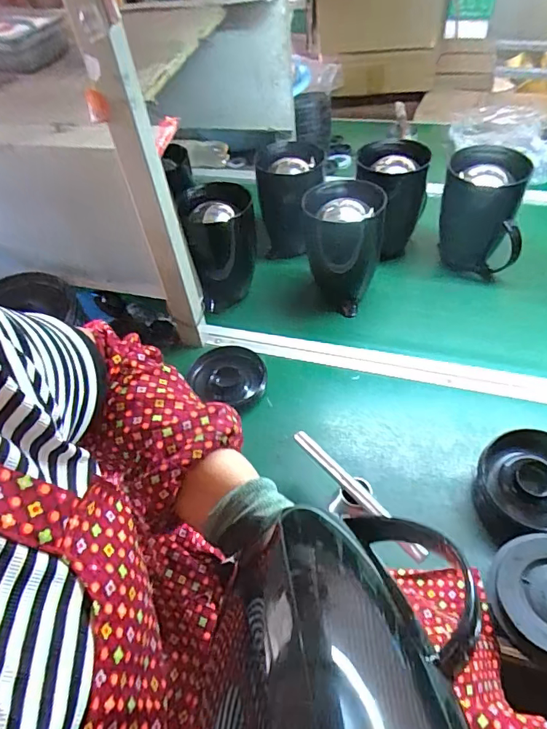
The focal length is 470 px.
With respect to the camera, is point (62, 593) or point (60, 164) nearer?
point (62, 593)

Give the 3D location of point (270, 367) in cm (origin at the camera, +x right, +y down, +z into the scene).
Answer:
(-0.4, 0.4, 76.1)

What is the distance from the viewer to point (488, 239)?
840 mm

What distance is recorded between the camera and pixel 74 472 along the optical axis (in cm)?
31.0

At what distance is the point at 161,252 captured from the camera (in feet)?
2.30

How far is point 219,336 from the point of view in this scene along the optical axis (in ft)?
2.66

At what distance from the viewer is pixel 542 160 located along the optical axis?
1031 mm

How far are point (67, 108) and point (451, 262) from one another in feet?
2.33

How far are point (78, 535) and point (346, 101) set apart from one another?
1912 millimetres

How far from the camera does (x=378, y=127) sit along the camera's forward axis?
128.5 cm

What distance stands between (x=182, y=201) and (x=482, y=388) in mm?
572

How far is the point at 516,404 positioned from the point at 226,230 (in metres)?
0.52

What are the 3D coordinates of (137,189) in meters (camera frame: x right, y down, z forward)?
(-0.179, -0.232, 0.619)

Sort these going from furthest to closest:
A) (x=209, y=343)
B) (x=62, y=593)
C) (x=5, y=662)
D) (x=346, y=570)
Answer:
(x=209, y=343)
(x=346, y=570)
(x=62, y=593)
(x=5, y=662)

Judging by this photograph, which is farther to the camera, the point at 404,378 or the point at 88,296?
the point at 88,296

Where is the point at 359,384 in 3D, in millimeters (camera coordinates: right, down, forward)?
(134, 31, 734)

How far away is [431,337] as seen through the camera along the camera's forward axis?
2.546ft

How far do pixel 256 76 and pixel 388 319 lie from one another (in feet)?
2.05

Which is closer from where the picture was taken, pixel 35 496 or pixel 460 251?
pixel 35 496

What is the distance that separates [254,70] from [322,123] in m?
0.23

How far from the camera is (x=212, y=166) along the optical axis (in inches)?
48.08

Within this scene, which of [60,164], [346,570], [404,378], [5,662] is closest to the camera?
[5,662]

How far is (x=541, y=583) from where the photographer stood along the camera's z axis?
0.46 metres
